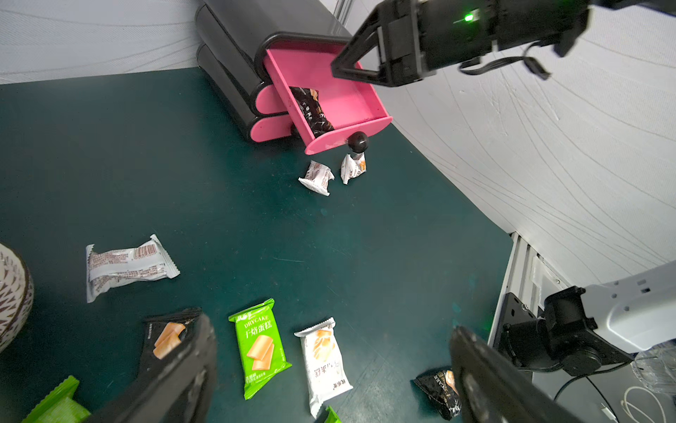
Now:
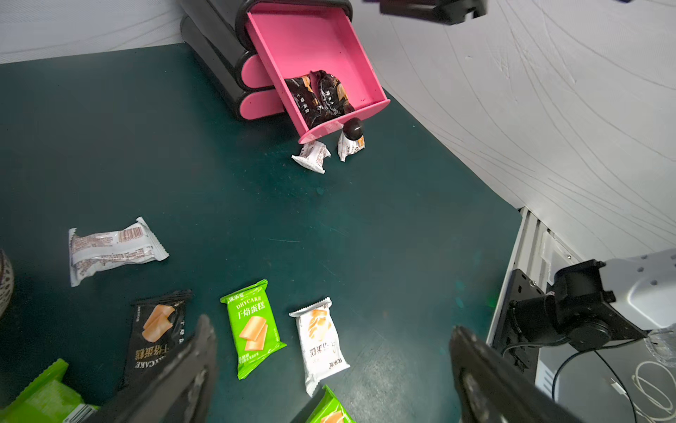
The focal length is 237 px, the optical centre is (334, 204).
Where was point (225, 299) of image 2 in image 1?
[233, 318]
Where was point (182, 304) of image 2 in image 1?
[192, 321]
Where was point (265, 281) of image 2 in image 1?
[272, 301]
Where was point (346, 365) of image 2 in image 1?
[349, 386]
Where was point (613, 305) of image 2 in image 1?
[596, 331]
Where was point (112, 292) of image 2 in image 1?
[124, 308]
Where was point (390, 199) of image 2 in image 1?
[390, 221]
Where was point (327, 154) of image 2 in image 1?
[331, 177]
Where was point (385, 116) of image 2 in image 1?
[385, 142]
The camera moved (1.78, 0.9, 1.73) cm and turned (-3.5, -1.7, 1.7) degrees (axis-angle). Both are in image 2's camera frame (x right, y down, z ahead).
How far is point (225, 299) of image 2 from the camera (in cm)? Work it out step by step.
In image 1: (233, 318)
Lens distortion: small, but non-square pixels can throw off triangulation
Depth by eye ≈ 26.0 cm
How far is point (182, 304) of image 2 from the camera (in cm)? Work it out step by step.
In image 1: (192, 321)
Lens distortion: small, but non-square pixels can throw off triangulation
Depth by eye ≈ 24.9 cm
